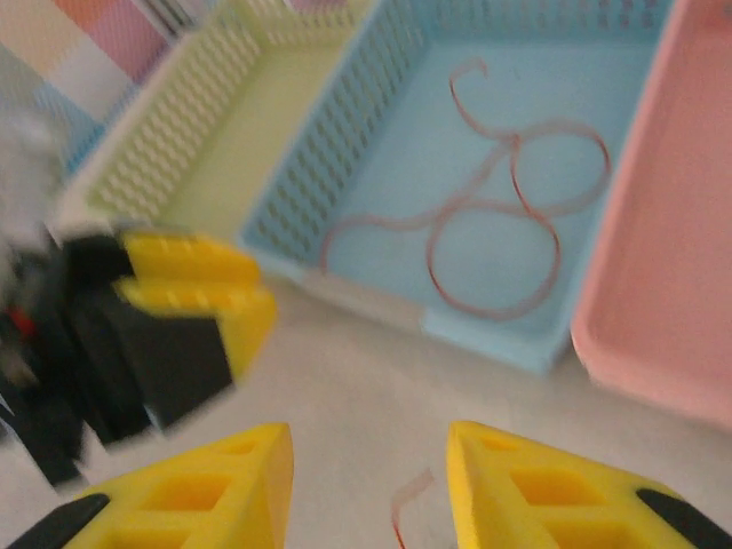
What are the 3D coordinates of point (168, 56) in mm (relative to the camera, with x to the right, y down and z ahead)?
(-281, -321, 652)

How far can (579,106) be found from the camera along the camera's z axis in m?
0.333

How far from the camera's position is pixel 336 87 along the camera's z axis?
13.22 inches

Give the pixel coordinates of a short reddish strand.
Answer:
(403, 503)

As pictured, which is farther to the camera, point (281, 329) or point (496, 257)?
point (281, 329)

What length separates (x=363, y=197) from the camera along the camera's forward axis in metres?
0.376

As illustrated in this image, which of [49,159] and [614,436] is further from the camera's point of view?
[614,436]

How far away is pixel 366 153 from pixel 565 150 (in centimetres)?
15.6

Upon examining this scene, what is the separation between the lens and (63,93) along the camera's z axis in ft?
2.034

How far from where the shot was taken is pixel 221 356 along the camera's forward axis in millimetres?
177

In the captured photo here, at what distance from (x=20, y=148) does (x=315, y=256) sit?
0.239 m

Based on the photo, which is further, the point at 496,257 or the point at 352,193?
the point at 352,193

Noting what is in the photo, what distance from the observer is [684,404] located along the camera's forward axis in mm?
169

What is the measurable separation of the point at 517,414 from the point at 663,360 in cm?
8.4

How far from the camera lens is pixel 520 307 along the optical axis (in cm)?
28.7

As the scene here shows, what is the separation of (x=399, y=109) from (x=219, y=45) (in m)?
0.223

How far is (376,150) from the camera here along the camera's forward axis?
391 mm

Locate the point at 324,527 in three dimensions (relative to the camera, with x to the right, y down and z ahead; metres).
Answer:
(-0.023, 0.157, 0.278)
